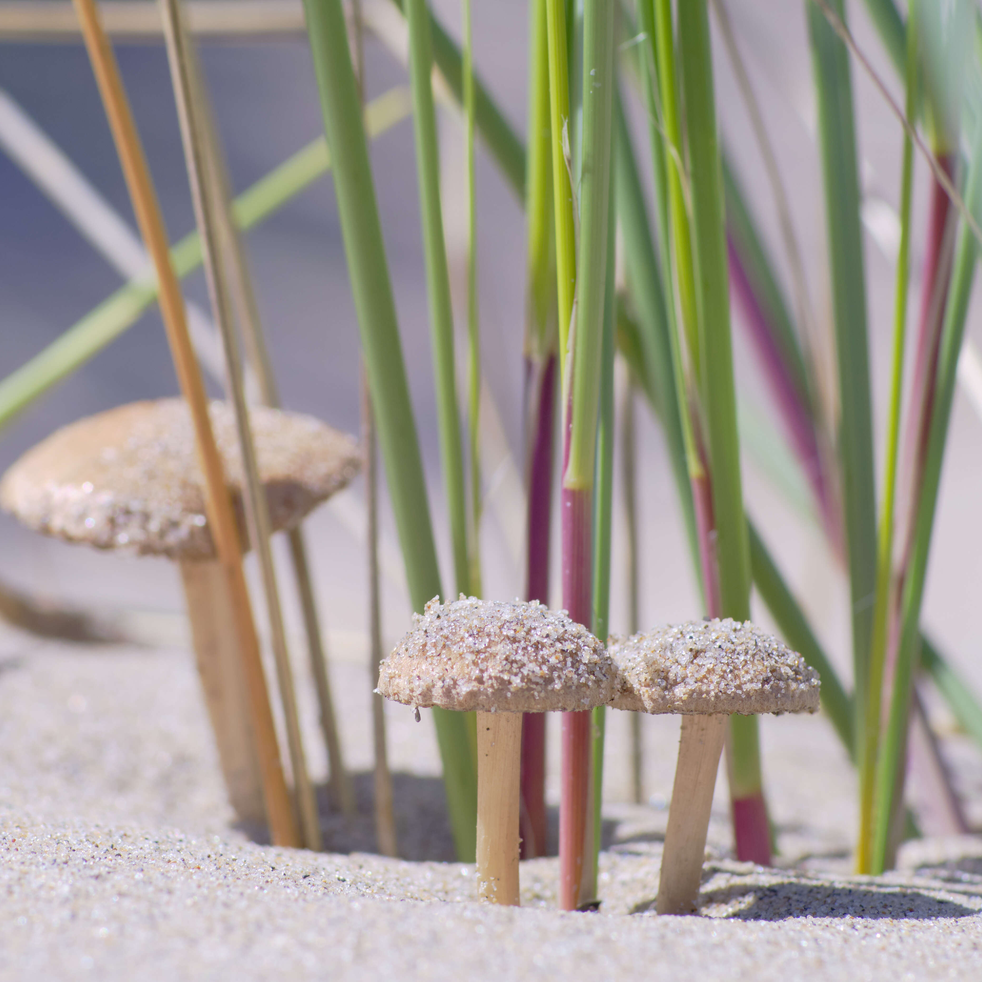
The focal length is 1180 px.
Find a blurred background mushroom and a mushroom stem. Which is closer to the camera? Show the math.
Blurred background mushroom: pixel (169, 520), depth ≈ 11.4 cm
Mushroom stem: pixel (227, 691), depth ≈ 13.6 cm
Comparison: 11.4 < 13.6
Closer to the camera: blurred background mushroom
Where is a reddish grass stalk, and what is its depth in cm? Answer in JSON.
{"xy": [539, 593], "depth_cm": 10.8}
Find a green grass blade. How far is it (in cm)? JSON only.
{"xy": [601, 573], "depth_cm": 9.9}
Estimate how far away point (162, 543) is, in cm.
11.4
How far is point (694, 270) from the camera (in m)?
0.100
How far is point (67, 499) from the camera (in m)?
0.117
